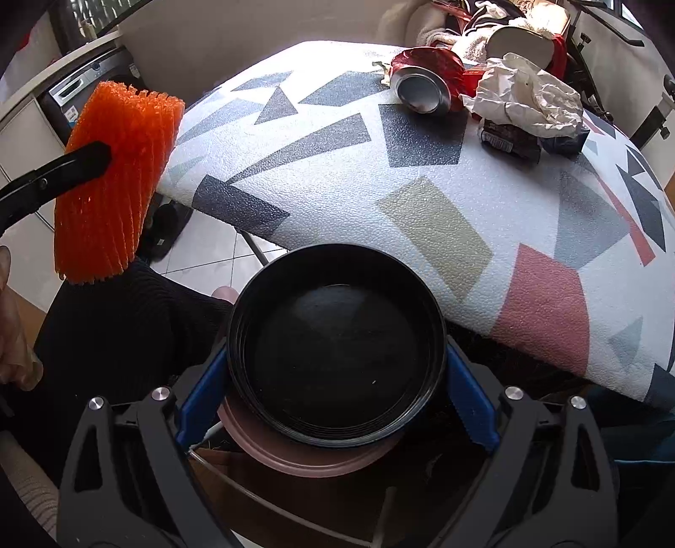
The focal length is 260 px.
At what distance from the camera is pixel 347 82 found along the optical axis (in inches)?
11.94

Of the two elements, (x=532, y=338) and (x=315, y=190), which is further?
(x=315, y=190)

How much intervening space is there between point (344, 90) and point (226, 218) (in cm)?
23.6

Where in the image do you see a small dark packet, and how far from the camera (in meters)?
(511, 141), 0.176 meters

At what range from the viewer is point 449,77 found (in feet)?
0.690

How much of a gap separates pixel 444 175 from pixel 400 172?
0.113 ft

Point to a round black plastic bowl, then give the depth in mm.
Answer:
(338,363), 114 mm

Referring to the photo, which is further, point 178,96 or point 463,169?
point 178,96

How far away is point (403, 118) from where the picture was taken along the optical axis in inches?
9.12

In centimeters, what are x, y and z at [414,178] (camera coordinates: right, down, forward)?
(5.8, -7.0, 18.3)

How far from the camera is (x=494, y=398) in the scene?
6.6 centimetres

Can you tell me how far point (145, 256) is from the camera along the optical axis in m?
0.842

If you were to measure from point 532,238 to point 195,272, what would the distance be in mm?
900

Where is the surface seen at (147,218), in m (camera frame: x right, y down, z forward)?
(-0.780, -0.216, 0.843)

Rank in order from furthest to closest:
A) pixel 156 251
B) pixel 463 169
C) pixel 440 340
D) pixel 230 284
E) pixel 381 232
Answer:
pixel 156 251 → pixel 230 284 → pixel 463 169 → pixel 381 232 → pixel 440 340

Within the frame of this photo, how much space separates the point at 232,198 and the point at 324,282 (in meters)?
0.127

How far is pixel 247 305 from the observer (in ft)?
0.382

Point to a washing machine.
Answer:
(80, 92)

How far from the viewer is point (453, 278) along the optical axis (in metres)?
0.142

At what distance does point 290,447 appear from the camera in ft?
0.822
